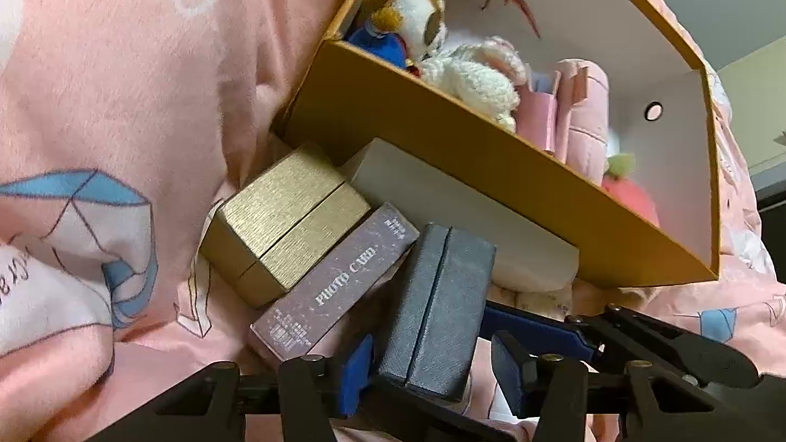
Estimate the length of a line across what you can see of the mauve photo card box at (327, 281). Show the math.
Physical size: about 2.3 cm
Opposite edges: (313, 267), (352, 306)
Size in pixels = sqrt((352 - 313)^2 + (306 - 267)^2) = 55 px
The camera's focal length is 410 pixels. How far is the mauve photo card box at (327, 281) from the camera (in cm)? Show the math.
Depth = focal length * physical size / size in pixels = 410 * 2.3 / 55 = 17.1 cm
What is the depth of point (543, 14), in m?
0.32
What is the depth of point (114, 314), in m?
0.11
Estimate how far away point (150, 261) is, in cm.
11.3
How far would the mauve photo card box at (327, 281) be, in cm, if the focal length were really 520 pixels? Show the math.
Depth = focal length * physical size / size in pixels = 520 * 2.3 / 55 = 21.7 cm
